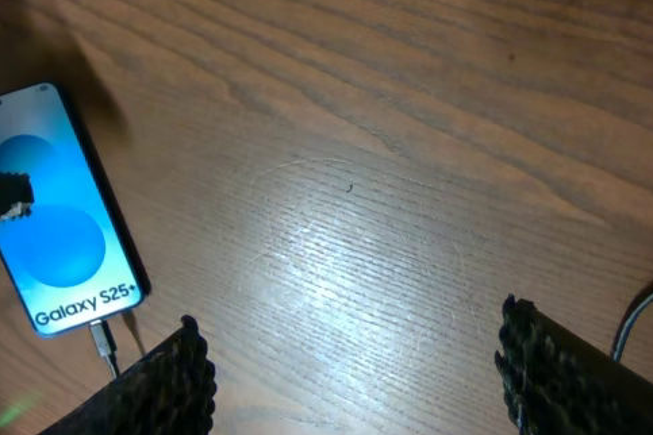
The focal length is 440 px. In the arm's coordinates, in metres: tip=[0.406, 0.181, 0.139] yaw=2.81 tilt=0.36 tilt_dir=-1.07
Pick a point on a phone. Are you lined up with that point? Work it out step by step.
Phone: at (15, 133)
Spot straight below the gripper: (416, 209)
Offset right in the image ≈ -0.250 m
Offset up in the image ≈ 0.037 m
Image right, in the arm's axes = (cos(yaw), sin(yaw)) = (cos(2.81), sin(2.81)) = (-0.946, 0.326)
Image up, in the arm's axes = (-sin(yaw), cos(yaw)) = (-0.326, -0.946)
Move = offset right · image right + offset up · image up = -0.250 · (-0.946, 0.326) + 0.037 · (-0.326, -0.946) = (0.224, -0.117) m
New position = tip + move = (0.406, 0.181) + (0.224, -0.117) = (0.630, 0.064) m
Length of the move = √(0.224² + (-0.117)²) = 0.253 m
Lined up (within 0.02 m)? 0.253 ≥ 0.02, so no
